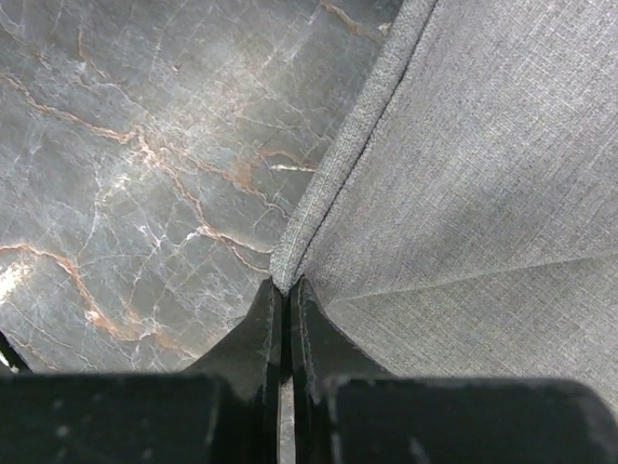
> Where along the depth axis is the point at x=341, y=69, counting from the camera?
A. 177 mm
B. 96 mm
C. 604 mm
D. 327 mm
A. 177 mm
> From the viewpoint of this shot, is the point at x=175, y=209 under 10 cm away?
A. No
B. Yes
A. No
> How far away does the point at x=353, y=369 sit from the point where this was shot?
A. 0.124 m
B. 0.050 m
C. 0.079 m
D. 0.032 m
C. 0.079 m
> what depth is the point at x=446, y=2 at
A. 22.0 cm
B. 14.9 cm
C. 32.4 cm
B. 14.9 cm
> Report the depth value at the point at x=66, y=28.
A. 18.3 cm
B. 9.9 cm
A. 18.3 cm
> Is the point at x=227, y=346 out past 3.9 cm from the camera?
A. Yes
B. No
A. Yes
